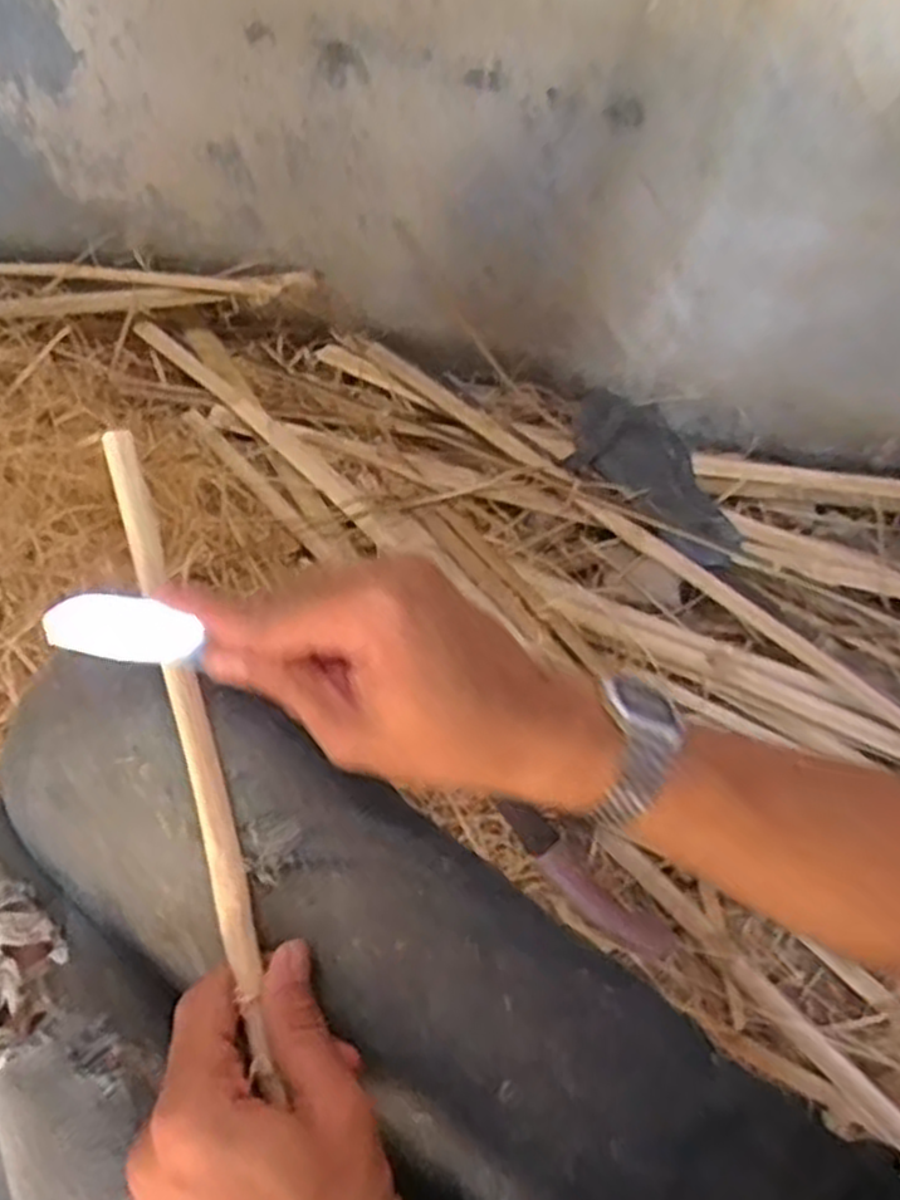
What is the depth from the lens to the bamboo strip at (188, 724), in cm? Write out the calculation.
Opposite edges: (121, 429), (281, 1107)
True size across the line of sight ~ 26.7 cm
Size in the image = sqrt((281 - 121)**2 + (1107 - 429)**2) = 697 px
Focal length ~ 950 px
Depth = focal length * true size / size in the image = 950 * 26.7 / 697 = 36.4 cm
